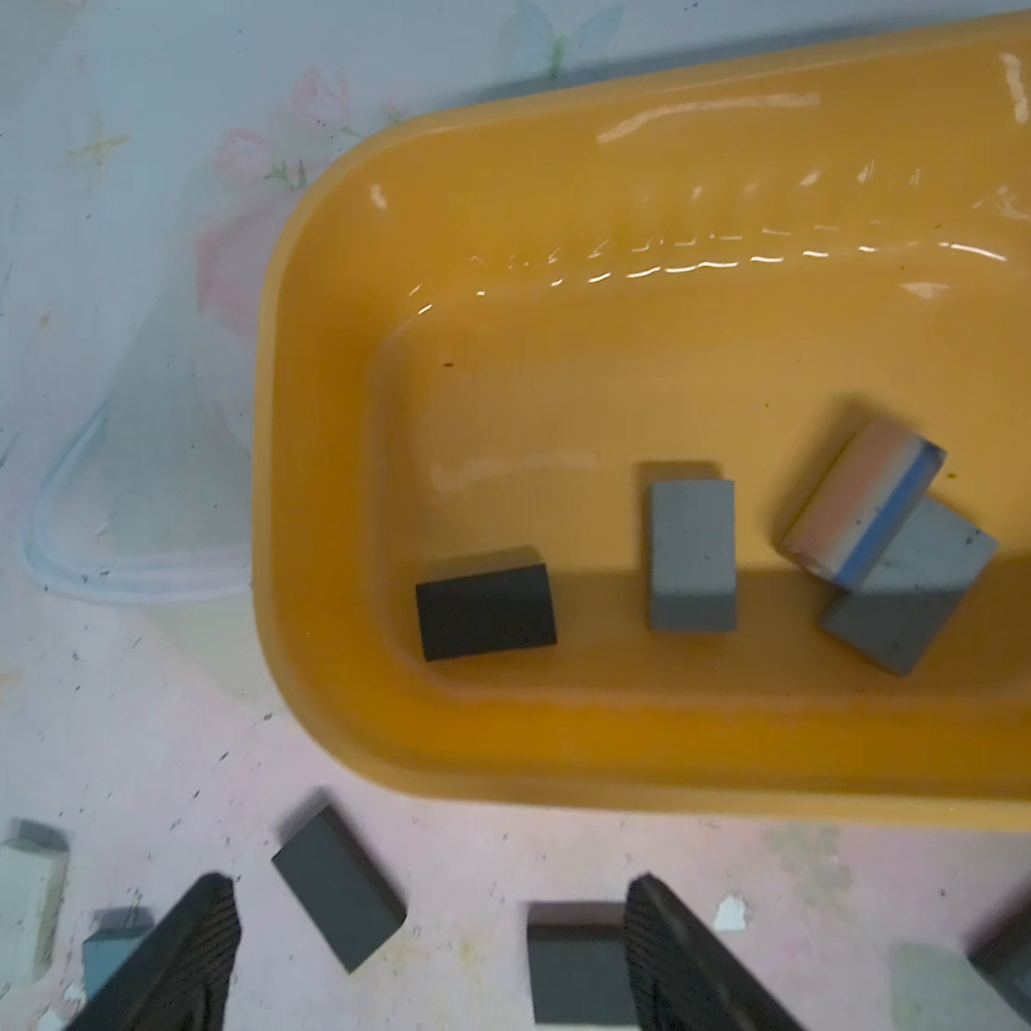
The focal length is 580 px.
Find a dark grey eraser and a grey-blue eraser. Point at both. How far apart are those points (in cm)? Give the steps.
Dark grey eraser: at (693, 506), depth ≈ 17.7 cm
Grey-blue eraser: at (899, 607), depth ≈ 16.7 cm
Gap in the image plane ≈ 6.2 cm
Depth gap = 17.7 − 16.7 = 1.0 cm
Total distance = √(gap in the image plane² + depth gap²) = √(6.2² + 1.0²) = 6.3 cm
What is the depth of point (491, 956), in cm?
19.1
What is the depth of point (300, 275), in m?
0.159
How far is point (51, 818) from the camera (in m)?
0.226
